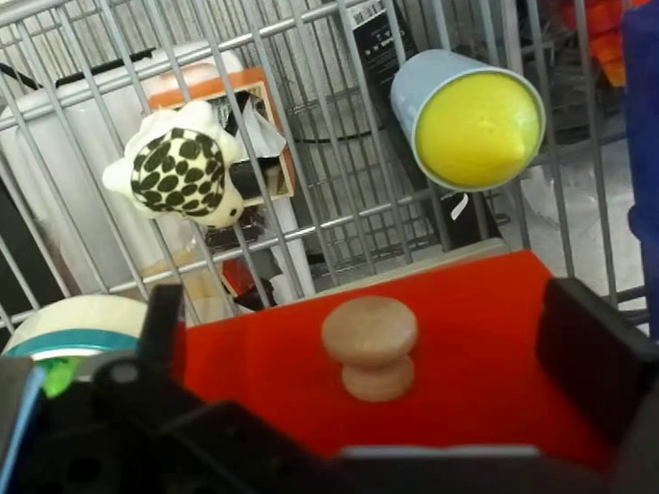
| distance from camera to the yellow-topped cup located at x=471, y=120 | 9.6 inches |
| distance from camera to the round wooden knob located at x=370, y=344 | 6.5 inches |
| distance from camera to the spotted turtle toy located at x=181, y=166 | 11.3 inches |
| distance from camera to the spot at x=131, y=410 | 4.0 inches |
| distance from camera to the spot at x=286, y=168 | 27.6 inches |
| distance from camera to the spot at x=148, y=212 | 11.9 inches |
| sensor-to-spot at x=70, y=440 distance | 4.2 inches |
